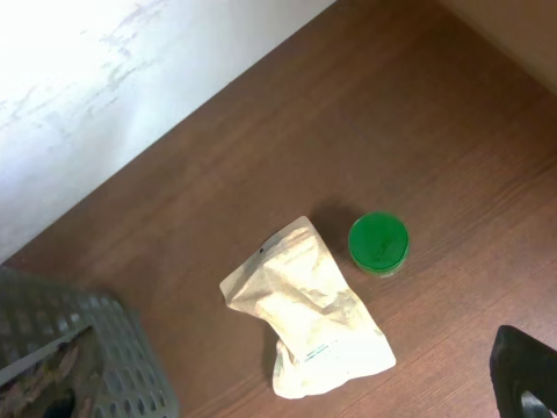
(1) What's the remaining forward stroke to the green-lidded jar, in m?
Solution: roughly 0.296 meters
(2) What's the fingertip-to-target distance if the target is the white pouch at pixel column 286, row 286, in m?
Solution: roughly 0.381 meters
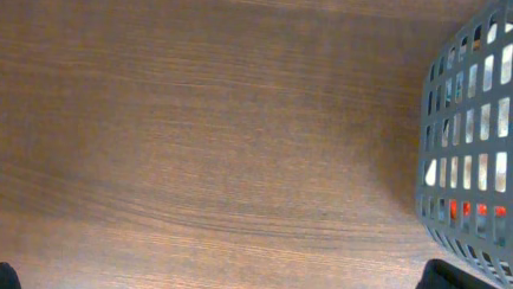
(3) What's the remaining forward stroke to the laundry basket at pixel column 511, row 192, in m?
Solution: roughly 0.114 meters
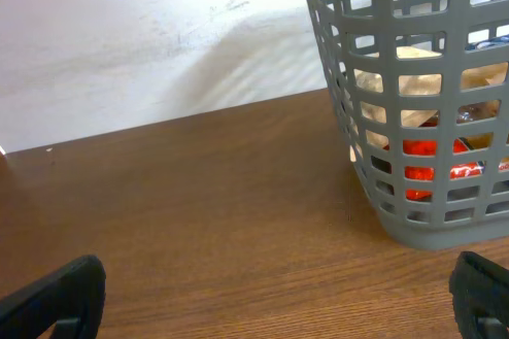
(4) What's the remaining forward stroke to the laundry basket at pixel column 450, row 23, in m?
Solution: roughly 0.104 meters
